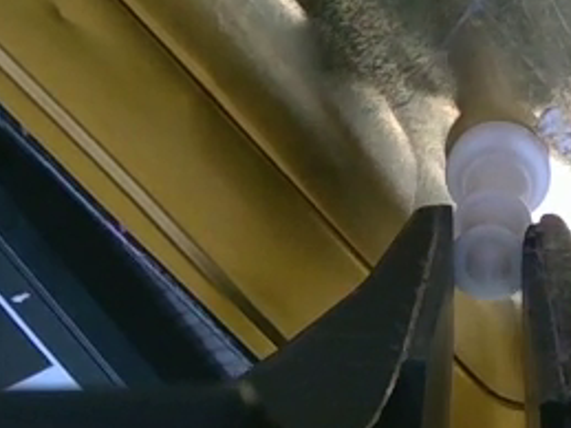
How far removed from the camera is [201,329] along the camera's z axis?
21.2 centimetres

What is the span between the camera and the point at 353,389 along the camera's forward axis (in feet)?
0.269

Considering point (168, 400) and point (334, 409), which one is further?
point (334, 409)

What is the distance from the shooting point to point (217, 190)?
0.525ft

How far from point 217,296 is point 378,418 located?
0.073 metres

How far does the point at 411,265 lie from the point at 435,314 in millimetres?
15

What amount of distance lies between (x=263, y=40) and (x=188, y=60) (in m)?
0.014

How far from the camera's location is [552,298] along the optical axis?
0.330ft

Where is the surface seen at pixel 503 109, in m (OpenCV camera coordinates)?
(0.039, -0.019, 0.169)

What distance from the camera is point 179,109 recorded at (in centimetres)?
16.8

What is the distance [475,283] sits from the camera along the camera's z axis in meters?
0.142

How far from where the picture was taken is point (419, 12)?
16.4 cm

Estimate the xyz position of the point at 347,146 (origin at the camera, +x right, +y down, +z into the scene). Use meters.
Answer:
(0.012, -0.012, 0.179)

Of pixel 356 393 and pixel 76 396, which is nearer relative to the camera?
pixel 76 396

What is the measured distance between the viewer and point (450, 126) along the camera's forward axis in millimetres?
173

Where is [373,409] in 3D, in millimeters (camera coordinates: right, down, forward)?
(7, 15, 75)

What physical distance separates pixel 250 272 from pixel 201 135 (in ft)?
0.094

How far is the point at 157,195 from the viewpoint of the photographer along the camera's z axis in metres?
0.146

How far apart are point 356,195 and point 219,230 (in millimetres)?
39
